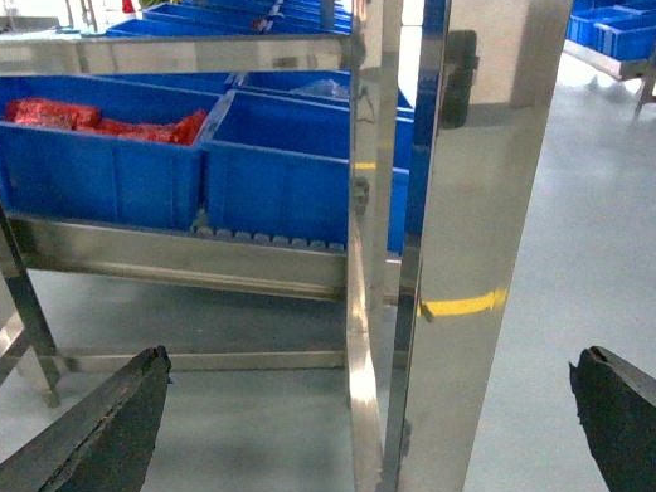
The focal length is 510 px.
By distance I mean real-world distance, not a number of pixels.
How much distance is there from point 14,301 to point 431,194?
2.734ft

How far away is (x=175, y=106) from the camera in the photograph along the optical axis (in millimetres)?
1128

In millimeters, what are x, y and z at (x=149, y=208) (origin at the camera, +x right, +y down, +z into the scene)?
(-324, -68, 905)

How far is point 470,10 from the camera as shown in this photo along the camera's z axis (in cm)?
15.5

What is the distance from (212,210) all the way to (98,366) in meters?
0.396

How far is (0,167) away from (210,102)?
1.470 feet

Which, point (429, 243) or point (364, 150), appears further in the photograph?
point (364, 150)

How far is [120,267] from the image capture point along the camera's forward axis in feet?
2.987

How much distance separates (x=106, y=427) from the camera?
0.078 meters

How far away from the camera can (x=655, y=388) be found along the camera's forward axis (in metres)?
0.083

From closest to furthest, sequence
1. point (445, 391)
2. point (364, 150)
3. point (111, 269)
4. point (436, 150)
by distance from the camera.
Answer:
1. point (436, 150)
2. point (445, 391)
3. point (364, 150)
4. point (111, 269)

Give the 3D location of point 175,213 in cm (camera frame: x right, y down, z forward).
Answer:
(-27.8, -6.0, 91.2)

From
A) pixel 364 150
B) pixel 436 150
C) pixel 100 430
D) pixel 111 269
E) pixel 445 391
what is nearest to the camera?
pixel 100 430

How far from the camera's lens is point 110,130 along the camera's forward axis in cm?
108.7

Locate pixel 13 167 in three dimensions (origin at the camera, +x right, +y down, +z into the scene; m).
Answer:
(-0.543, -0.135, 0.855)

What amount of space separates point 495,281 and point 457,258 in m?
0.020

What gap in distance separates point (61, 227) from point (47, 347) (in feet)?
0.748

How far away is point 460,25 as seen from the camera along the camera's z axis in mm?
157

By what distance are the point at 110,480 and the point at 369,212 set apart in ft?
2.188

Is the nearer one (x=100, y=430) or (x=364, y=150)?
(x=100, y=430)

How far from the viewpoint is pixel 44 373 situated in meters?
0.883

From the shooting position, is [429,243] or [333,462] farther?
[333,462]

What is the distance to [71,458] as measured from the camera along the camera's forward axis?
7.1 centimetres
